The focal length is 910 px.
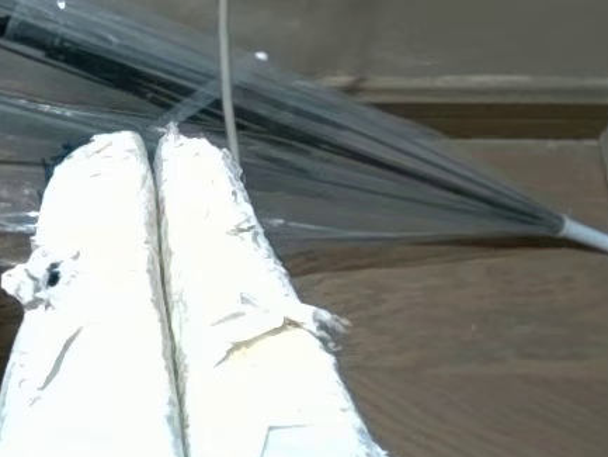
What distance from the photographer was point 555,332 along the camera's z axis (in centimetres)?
81.2

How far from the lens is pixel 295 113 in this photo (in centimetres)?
73.4

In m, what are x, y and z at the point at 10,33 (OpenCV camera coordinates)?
(-0.222, -0.149, 0.669)

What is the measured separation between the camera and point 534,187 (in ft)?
2.892

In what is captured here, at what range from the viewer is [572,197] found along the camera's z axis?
87.7cm

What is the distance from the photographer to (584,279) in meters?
0.835

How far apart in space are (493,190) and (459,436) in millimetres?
203

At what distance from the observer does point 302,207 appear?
79.2 centimetres

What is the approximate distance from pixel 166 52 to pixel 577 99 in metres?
0.373

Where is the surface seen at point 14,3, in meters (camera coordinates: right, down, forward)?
(-0.215, -0.168, 0.659)

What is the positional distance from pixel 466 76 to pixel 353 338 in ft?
0.809

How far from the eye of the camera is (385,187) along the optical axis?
2.605 feet

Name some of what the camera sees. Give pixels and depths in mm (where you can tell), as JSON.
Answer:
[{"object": "wooden floor", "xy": [518, 383], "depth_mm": 791}, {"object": "clear folded umbrella", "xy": [249, 108]}]

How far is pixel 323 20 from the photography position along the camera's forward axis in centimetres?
77.0
